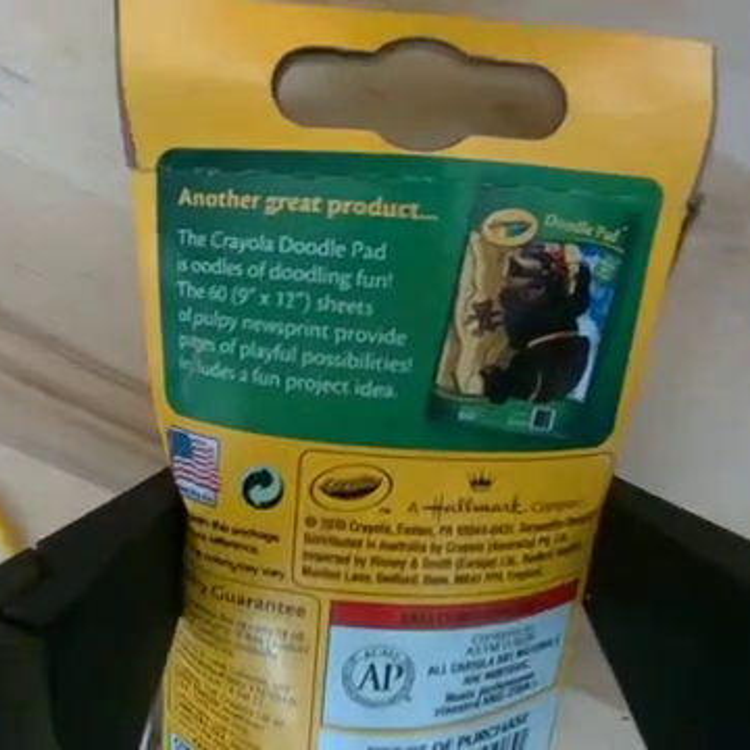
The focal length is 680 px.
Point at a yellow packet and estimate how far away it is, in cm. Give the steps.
Pixel: (409, 417)
Edge pixels: (153, 375), (638, 375)
Size in the image = 638 - 153 = 485 px
Real size ≈ 6.1 cm
Depth = focal length × real size / size in the image = 680 × 6.1 / 485 = 8.6 cm
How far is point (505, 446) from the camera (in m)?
0.081
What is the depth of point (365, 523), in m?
0.083
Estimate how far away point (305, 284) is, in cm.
7.6
